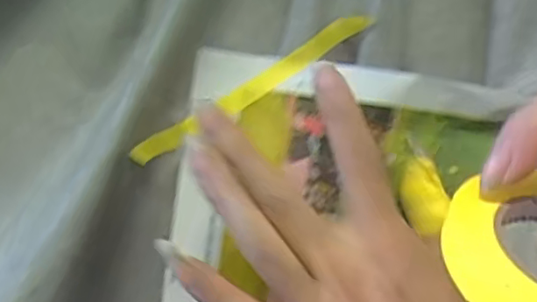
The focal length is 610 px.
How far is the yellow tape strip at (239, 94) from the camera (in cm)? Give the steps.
Opposite edges: (136, 163), (368, 16)
True span ≈ 13.5 cm
Span in the image = sqrt((368 - 136)^2 + (163 - 16)^2) = 275 px
Distance = focal length * true span / span in the image = 610 * 13.5 / 275 = 29.9 cm
